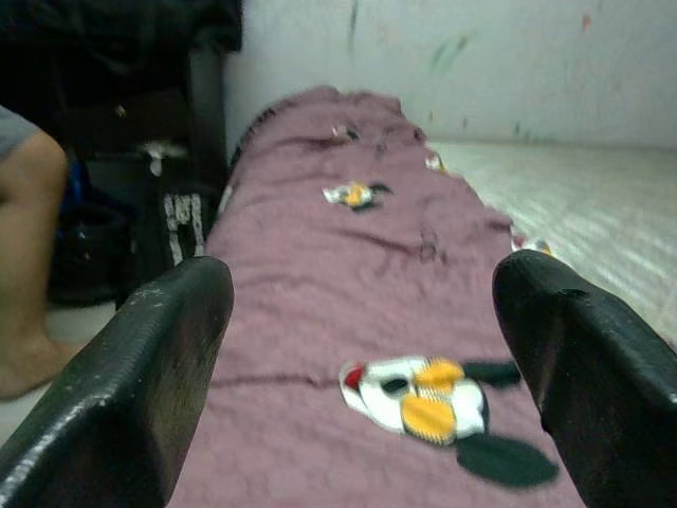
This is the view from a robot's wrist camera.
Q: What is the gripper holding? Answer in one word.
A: Nothing
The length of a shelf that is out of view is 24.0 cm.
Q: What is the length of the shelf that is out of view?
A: The shelf is 24.0 cm long.
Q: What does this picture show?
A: A dusty purple cloth with a colourful printed pattern is spread out between two dark gripper fingers, with a pale wall behind it and part of a person's bare leg at the left.
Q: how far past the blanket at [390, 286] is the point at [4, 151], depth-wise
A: roughly 286 mm
